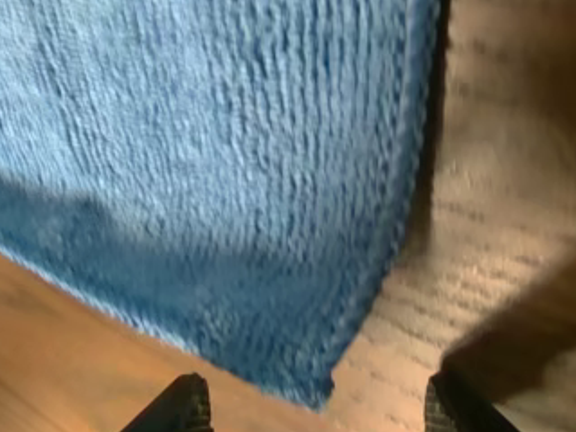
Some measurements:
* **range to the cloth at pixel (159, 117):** 9.4 centimetres
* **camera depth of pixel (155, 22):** 8.4 centimetres
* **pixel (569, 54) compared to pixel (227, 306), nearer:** pixel (569, 54)
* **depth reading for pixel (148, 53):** 8.8 centimetres
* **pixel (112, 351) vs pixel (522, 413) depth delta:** 7.0 centimetres
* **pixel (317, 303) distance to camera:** 9.0 centimetres
